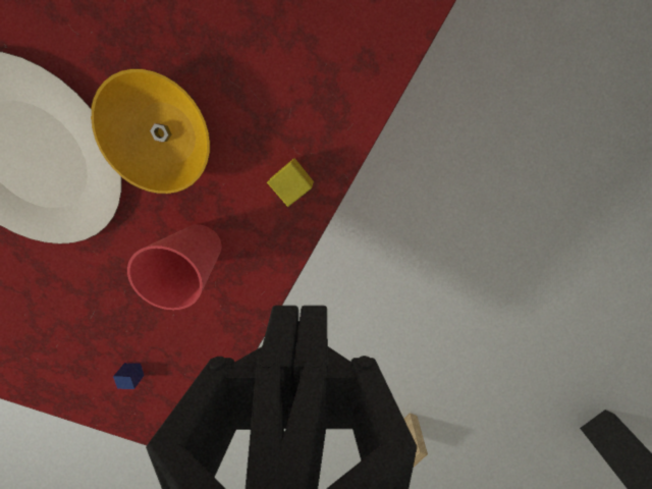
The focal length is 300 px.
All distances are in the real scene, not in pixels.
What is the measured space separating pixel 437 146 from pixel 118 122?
96.6cm

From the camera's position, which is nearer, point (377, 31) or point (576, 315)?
point (377, 31)

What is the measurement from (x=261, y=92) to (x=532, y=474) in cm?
253.6

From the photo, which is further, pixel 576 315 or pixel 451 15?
pixel 576 315

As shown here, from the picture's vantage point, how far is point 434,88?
38.41 inches

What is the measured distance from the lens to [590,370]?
4.789ft

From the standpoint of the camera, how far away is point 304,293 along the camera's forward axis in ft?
4.310

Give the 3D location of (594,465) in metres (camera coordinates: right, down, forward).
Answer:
(1.598, 1.313, 1.761)

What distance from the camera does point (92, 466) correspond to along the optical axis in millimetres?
1872

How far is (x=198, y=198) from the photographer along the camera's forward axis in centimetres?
42.0

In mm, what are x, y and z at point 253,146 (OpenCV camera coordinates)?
(-96, -129, 389)

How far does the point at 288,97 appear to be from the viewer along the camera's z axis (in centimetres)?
36.5

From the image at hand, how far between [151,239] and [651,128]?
1.539 m

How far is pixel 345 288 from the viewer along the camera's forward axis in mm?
1298

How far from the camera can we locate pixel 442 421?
5.358 feet

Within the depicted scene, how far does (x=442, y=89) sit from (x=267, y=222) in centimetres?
86.5

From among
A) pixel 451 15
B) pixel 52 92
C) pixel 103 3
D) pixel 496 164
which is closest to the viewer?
pixel 103 3
